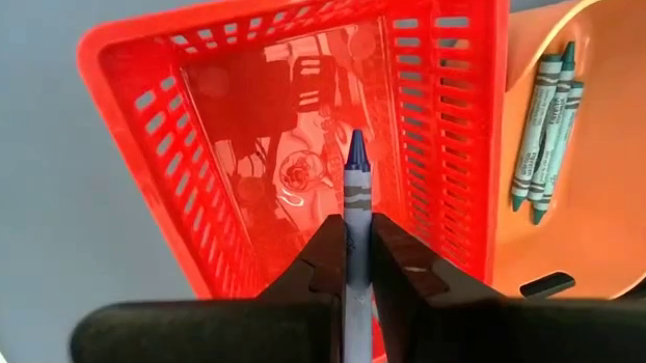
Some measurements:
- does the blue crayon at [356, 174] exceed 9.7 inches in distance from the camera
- No.
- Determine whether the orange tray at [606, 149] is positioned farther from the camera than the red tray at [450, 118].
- Yes.
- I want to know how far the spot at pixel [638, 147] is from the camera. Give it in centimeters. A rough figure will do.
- About 17 centimeters.
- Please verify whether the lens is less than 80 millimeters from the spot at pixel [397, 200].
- No.
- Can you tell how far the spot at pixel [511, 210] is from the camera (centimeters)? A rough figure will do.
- About 21 centimeters.
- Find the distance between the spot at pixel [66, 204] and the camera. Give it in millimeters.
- About 139 millimeters.
